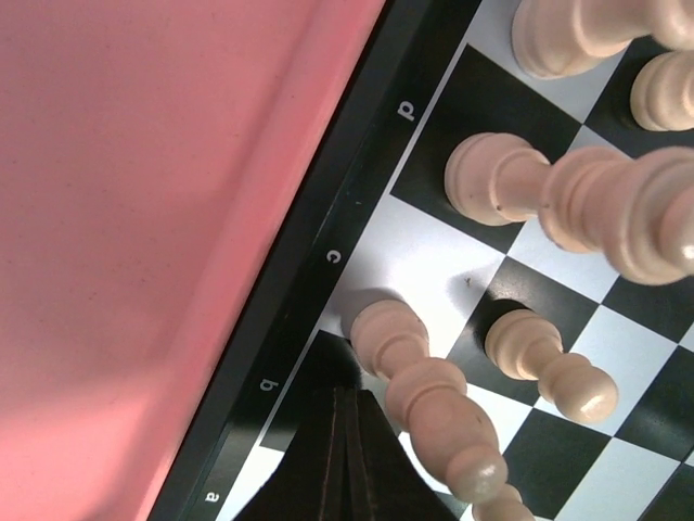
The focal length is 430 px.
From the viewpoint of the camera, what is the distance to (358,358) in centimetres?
8.8

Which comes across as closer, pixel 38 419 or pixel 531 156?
pixel 531 156

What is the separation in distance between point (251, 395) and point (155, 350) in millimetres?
25

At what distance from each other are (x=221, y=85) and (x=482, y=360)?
84 mm

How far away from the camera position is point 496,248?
93 millimetres

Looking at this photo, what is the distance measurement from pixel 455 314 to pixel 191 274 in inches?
2.35

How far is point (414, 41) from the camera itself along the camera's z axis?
7.7 cm

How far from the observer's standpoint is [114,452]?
0.101m

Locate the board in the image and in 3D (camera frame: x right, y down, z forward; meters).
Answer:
[325,255], at (-0.003, -0.001, 0.085)

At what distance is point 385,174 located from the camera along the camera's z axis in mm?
83

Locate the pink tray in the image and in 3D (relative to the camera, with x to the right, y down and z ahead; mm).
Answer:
[130, 217], at (-44, -9, 87)

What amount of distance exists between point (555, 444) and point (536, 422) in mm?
11

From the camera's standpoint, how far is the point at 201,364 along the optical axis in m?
0.088

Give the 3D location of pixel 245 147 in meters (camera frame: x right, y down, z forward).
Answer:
(-0.020, -0.024, 0.087)

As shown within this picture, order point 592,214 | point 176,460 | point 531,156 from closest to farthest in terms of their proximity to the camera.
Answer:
point 592,214, point 531,156, point 176,460

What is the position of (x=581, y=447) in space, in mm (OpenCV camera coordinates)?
(67, 52, 118)

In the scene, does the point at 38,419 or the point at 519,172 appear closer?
the point at 519,172

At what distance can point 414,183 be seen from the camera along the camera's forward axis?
8.5 cm

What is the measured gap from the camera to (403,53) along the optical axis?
7.7cm
